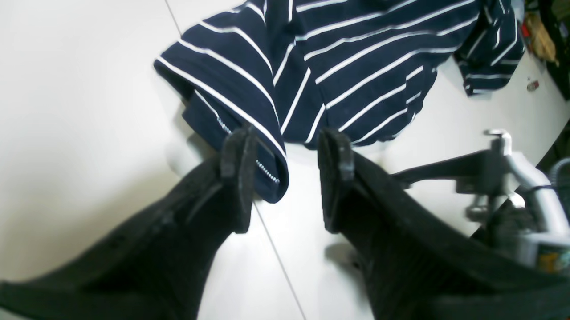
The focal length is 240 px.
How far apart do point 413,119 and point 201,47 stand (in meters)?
0.257

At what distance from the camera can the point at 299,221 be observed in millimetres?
228

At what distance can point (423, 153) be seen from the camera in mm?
307

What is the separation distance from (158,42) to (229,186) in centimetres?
19.6

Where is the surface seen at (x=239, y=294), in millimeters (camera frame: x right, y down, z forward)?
(-41, 109, 198)

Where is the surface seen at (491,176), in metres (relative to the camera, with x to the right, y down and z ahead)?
(0.174, 0.012, 0.206)

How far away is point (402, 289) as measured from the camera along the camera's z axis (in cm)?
6.4

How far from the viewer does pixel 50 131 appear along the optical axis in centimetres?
17.2

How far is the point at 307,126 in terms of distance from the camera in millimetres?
237

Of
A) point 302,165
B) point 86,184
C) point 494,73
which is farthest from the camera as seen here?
point 494,73

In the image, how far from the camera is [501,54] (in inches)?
13.88

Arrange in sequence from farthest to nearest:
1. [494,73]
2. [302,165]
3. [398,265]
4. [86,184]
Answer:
[494,73], [302,165], [86,184], [398,265]

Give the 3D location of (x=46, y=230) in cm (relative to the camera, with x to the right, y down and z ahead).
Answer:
(-16.5, 4.6, 16.1)

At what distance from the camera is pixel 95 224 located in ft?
0.561

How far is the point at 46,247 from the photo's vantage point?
0.159 m

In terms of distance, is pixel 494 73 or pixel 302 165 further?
pixel 494 73

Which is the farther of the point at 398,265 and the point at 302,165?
the point at 302,165

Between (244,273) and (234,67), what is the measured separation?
0.553 ft

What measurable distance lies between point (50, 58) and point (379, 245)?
0.256 meters

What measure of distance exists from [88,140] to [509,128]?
0.569 metres

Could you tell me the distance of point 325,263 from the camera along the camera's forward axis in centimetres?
23.0

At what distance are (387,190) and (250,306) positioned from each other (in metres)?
0.179

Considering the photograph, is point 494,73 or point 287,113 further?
point 494,73
